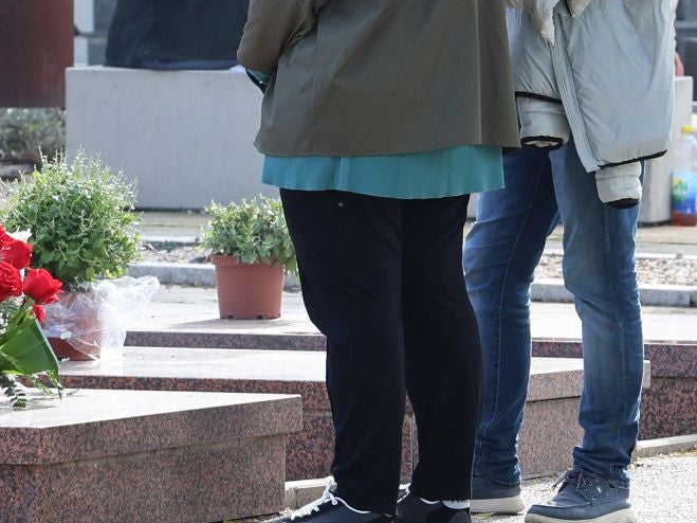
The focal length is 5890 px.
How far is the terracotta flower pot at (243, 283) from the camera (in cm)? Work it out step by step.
Edges: (215, 286), (284, 286)
True span ≈ 18.7 cm
Span in the image = 284 - 215 = 69 px
Depth = focal length × true span / span in the image = 5890 × 18.7 / 69 = 1596.3 cm
